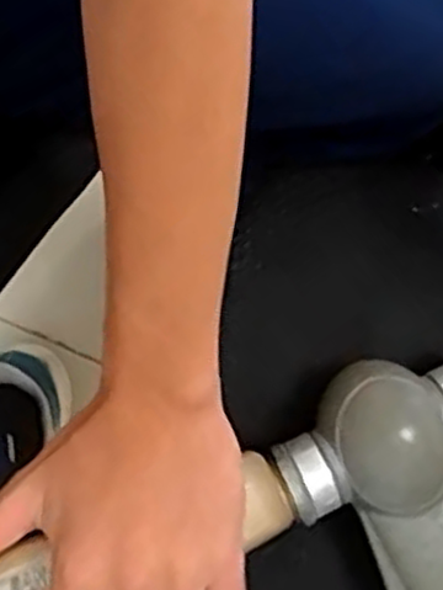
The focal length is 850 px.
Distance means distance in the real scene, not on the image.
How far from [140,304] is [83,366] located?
585 mm

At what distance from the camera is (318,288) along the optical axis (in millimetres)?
494

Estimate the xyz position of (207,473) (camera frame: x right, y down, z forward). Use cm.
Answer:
(-0.6, 7.7, 39.4)

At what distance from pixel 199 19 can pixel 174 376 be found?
0.159 metres

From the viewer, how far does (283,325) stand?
1.617ft

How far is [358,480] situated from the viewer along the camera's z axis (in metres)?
0.438

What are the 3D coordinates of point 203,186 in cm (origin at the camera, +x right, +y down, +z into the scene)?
(-0.7, -4.4, 34.2)

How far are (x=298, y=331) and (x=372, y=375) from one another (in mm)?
59

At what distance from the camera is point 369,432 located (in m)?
0.441

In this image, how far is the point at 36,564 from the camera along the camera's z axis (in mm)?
398

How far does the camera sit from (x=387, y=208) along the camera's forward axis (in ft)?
1.655

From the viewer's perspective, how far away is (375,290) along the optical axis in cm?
49.5

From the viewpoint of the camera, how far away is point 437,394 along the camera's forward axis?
447 millimetres

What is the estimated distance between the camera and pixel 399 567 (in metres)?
0.448

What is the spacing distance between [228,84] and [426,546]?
255 mm

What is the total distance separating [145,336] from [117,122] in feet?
0.312

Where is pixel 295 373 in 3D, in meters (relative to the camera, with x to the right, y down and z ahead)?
(0.042, 0.042, 0.490)
